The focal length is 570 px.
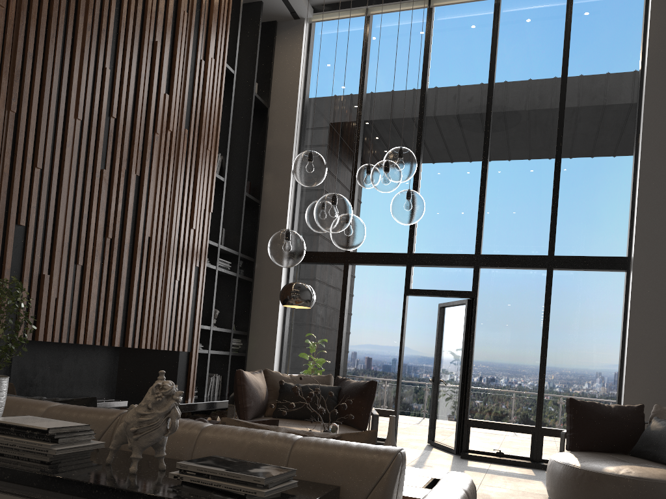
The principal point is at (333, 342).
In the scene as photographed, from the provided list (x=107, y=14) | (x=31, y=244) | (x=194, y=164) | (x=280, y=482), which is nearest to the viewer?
(x=280, y=482)

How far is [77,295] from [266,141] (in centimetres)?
424

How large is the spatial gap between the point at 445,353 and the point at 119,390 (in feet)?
13.7

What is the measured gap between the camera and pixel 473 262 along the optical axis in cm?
709

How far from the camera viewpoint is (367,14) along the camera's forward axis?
25.3 feet

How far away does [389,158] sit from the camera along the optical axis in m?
3.56

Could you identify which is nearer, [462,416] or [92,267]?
[92,267]

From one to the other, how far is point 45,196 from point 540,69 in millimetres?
5933

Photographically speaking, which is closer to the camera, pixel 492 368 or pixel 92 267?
pixel 92 267

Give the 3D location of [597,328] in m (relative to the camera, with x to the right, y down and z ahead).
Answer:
(3.10, -0.16, 6.67)

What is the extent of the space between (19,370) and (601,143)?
669cm

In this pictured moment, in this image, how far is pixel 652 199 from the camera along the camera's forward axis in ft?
20.7

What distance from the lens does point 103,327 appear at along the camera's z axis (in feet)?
16.6

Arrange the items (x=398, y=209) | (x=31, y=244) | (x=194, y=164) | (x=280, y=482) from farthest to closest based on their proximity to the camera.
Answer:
(x=194, y=164) → (x=31, y=244) → (x=398, y=209) → (x=280, y=482)

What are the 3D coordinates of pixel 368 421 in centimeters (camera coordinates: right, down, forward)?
(34, 77, 553)

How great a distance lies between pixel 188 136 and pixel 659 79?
525 centimetres

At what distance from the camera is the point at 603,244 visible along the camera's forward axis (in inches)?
264

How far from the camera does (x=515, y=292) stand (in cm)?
701

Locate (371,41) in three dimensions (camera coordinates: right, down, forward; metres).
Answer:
(0.52, -4.14, 7.84)

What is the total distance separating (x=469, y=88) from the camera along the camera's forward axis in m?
7.35

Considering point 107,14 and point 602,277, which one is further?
point 602,277

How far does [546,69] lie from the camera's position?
7.04m

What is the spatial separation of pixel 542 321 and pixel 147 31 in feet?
17.2
